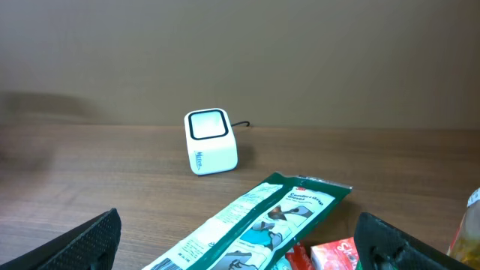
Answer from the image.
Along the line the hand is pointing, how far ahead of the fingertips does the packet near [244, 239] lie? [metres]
0.127m

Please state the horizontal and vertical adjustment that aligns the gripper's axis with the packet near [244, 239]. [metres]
0.006m to the right, 0.149m down

